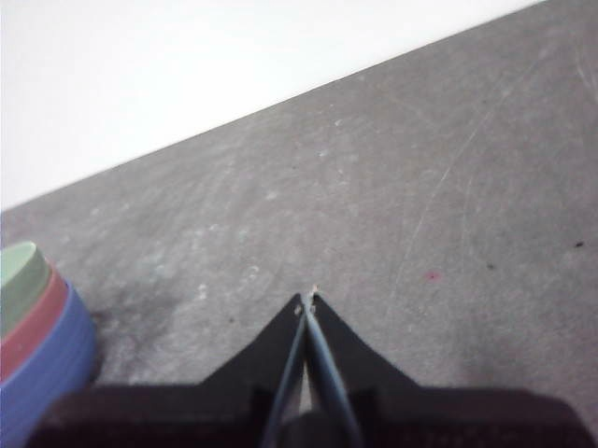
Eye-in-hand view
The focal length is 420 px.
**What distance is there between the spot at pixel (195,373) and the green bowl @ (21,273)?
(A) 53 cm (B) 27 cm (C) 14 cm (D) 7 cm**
C

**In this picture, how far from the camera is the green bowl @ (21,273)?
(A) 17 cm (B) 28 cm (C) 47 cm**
B

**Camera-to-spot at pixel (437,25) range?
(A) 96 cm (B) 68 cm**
B

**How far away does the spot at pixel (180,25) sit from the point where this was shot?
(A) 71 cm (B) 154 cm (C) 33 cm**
A

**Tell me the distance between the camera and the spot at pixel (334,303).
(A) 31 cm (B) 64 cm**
A

